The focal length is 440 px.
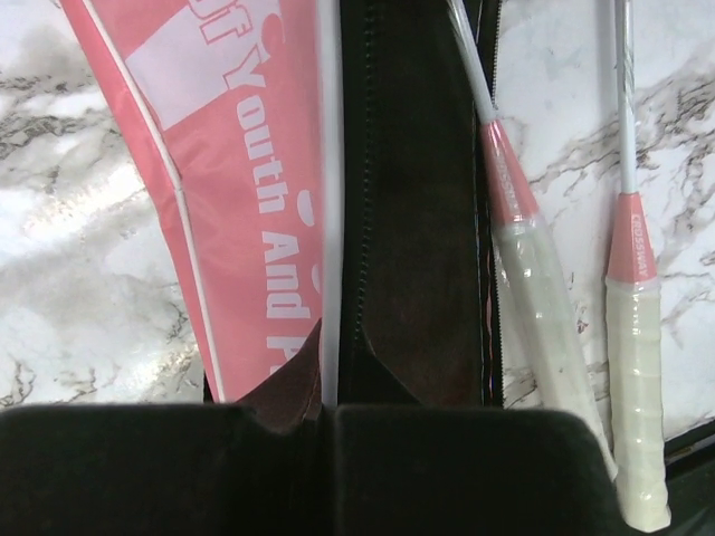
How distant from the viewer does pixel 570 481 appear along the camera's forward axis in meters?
0.030

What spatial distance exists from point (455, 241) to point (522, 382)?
0.114 metres

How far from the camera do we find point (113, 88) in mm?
178

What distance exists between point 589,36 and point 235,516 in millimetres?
247

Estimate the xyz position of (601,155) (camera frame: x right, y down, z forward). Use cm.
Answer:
(12.4, -6.1, 22.3)

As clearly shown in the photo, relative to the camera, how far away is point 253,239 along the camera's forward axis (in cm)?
16.9

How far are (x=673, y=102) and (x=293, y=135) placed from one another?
20.0 cm

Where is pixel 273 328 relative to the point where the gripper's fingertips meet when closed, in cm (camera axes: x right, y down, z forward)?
(-2.8, 0.3, 2.4)

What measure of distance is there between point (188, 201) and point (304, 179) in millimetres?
56

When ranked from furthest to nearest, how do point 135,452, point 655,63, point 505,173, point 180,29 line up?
point 655,63 > point 505,173 > point 180,29 > point 135,452

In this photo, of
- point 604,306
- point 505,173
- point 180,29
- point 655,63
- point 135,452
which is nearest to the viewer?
point 135,452

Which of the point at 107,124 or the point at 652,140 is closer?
the point at 107,124

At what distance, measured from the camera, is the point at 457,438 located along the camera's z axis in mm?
33

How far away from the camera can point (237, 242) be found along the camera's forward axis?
0.172 metres

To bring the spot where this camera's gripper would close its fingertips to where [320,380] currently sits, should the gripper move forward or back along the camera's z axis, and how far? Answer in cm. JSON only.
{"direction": "back", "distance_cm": 5.6}

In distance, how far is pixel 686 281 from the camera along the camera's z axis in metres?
0.253

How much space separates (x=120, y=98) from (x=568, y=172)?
21.2 centimetres

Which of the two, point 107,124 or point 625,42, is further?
point 625,42

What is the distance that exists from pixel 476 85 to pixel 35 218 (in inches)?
7.82

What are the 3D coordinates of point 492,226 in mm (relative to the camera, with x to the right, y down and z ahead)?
(59, -21, 197)

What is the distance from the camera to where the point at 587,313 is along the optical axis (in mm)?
248

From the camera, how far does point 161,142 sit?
7.11 inches

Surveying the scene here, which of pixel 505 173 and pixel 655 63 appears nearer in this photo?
pixel 505 173

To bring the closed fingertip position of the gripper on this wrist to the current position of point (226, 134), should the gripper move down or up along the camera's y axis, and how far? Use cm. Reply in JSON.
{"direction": "up", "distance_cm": 7.2}

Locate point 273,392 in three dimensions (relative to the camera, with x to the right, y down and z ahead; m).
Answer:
(-0.017, 0.023, 0.086)

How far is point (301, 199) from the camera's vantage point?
0.160 m

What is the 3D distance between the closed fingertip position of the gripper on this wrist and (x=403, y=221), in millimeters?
60
